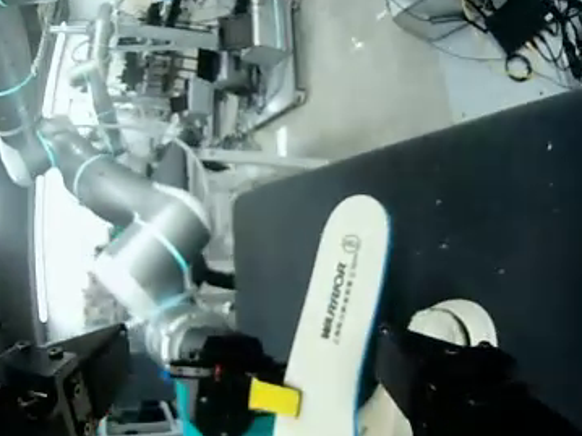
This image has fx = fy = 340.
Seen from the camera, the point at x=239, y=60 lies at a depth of 2.227m.
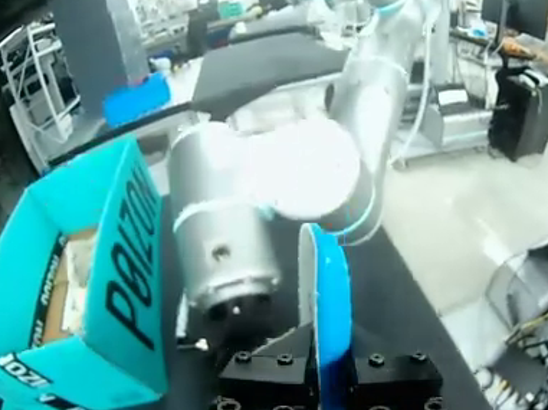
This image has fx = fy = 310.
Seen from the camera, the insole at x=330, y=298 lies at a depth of 0.097m.
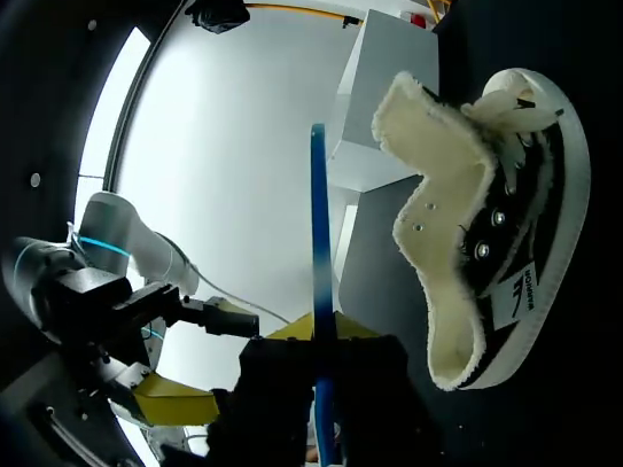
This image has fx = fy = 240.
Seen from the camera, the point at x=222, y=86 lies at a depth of 1.433m.
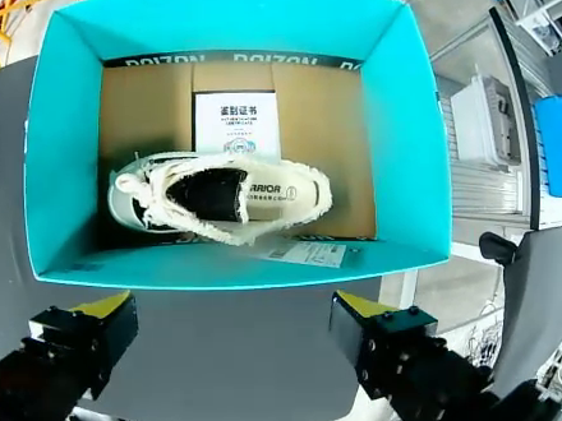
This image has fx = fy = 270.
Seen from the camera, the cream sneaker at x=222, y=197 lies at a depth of 0.266m.
